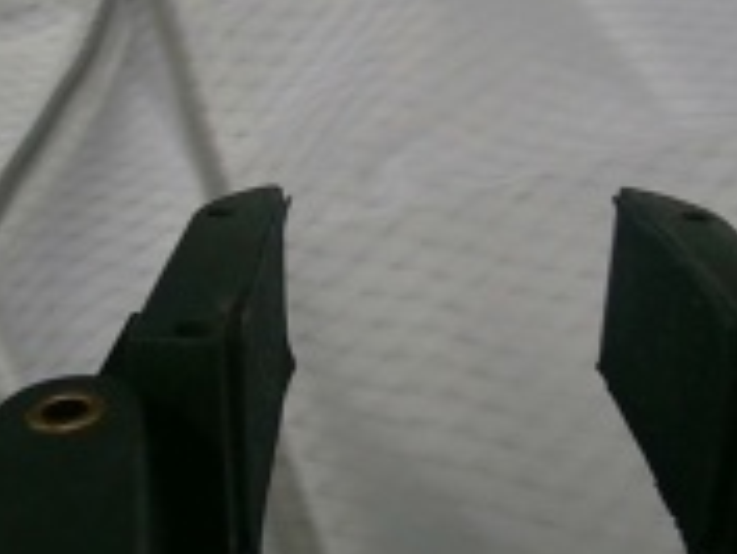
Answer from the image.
Q1. i need the depth for point (676, 493)
Answer in a sentence.
A1. The camera sees point (676, 493) at a depth of 0.084 m.

Q2. Depth to the zipper at (6, 193), please. Answer in a sentence.
A2. From the lens, the zipper at (6, 193) is about 0.206 m away.

Q3. Tell me how far into the scene point (106, 306) sits, measured from the camera. Answer in a sentence.
A3. The camera is separated from point (106, 306) by 0.185 m.

Q4. Which is further off, point (610, 476) or point (164, 252)? Answer in a sentence.
A4. Looking at point (610, 476) and point (164, 252), the one further back is point (164, 252).

Q5. Is it more than 0.45 m from the camera to point (10, 268)? (yes/no)
A5. No

Q6. Give the 3D distance separating the zipper at (6, 193) and point (405, 443). Answer in a sentence.
A6. The estimated distance from point (405, 443) to the zipper at (6, 193) is 0.111 m.

Q7. Assess if point (247, 431) is at a larger distance from the camera than point (405, 443). (yes/no)
A7. No

Q8. Based on this photo, what's the distance between point (10, 268) and point (610, 476)? Answer in a sentence.
A8. In the real scene, point (10, 268) and point (610, 476) are separated by 0.129 m, point to point.

